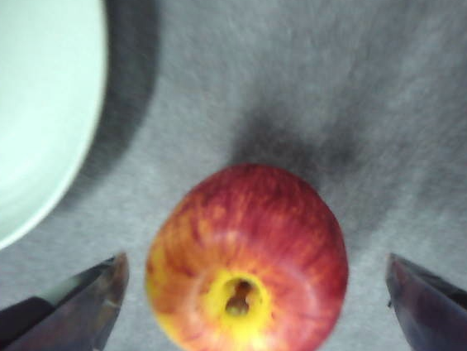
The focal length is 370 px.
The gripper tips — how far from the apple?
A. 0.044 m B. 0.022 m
B

